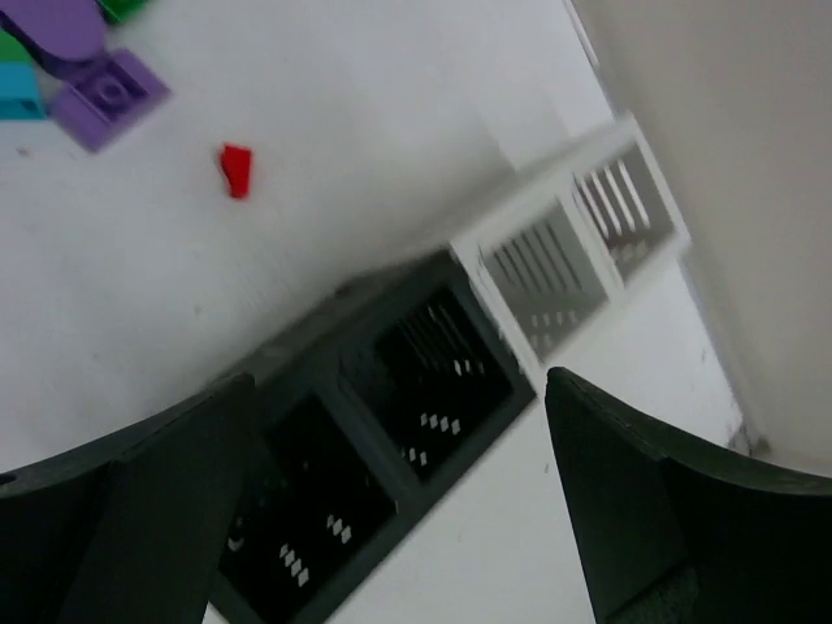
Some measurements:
Suppose someone at the camera is told the purple lego near (108, 96) is leftward of the small red lego near (235, 159). Were they told the truth?
a: no
b: yes
b
To drag the small red lego near (235, 159) away from the purple lego near (108, 96), should I pull it leftward in the picture?
a: yes
b: no
b
